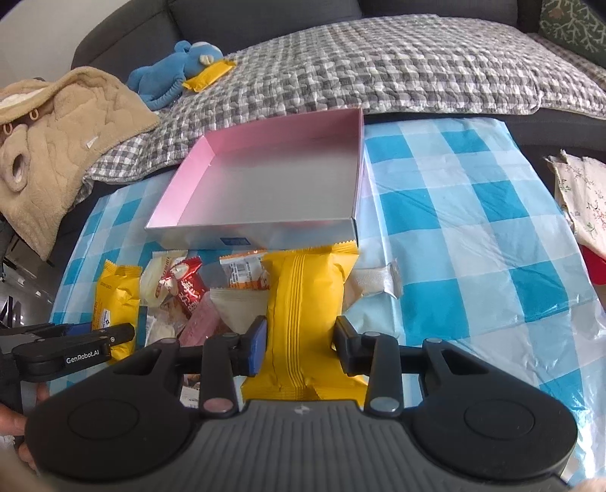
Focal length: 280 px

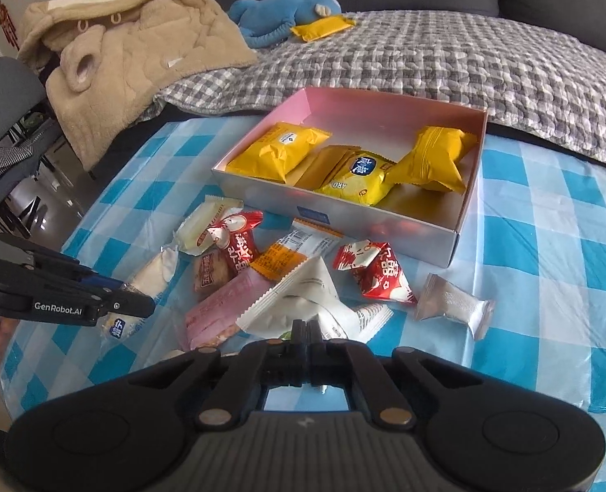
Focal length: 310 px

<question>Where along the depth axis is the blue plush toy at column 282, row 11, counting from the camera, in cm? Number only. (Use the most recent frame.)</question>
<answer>59.5</answer>
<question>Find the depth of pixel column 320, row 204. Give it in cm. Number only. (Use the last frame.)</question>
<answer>26.3</answer>
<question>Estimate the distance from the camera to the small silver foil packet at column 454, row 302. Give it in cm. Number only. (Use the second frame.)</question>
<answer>20.0</answer>
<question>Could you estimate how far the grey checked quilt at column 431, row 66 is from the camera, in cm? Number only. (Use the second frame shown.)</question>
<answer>35.1</answer>
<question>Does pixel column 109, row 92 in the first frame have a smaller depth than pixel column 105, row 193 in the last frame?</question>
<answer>Nope.</answer>
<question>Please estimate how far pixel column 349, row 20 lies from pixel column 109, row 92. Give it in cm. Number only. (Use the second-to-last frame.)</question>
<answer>81.4</answer>
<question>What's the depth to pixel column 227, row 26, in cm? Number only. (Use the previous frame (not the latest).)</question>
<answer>65.7</answer>
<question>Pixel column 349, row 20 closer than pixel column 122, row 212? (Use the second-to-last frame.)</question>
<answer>Nope.</answer>
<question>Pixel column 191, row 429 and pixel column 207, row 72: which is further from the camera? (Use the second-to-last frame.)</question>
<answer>pixel column 207, row 72</answer>
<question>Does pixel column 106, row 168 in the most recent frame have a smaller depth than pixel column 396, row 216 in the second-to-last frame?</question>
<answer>Nope.</answer>
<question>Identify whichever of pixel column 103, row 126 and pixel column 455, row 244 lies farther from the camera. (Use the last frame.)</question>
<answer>pixel column 103, row 126</answer>
